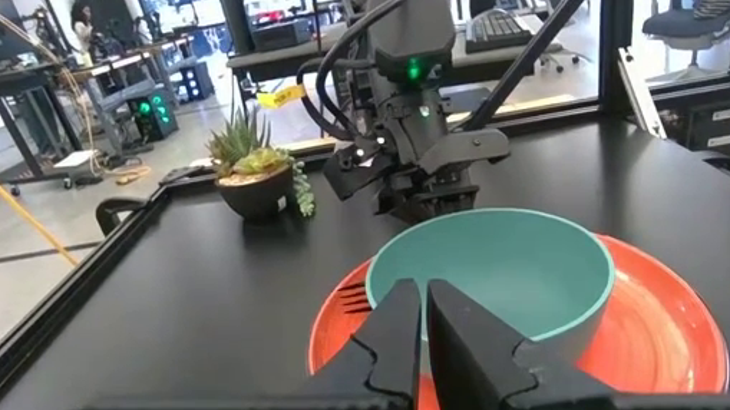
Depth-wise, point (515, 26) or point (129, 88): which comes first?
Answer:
point (515, 26)
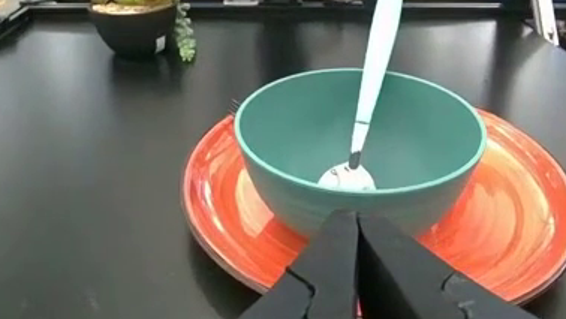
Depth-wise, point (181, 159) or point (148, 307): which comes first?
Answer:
point (148, 307)
